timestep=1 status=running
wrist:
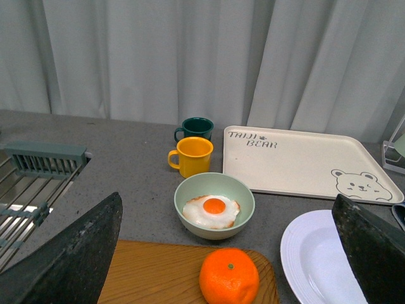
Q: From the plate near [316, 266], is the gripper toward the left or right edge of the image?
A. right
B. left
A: B.
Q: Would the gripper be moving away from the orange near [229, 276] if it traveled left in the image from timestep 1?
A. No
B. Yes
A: B.
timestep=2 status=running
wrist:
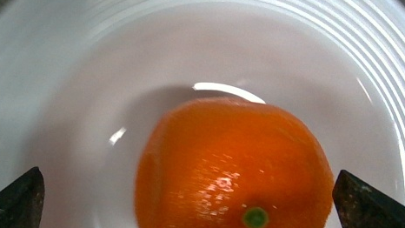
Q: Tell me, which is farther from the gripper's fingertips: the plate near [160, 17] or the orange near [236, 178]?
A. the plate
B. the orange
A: A.
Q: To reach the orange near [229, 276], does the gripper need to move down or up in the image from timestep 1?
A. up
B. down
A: B.
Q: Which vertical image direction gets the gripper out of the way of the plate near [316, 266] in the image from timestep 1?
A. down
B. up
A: B.
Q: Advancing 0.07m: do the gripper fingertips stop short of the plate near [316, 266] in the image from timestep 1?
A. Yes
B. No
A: A.
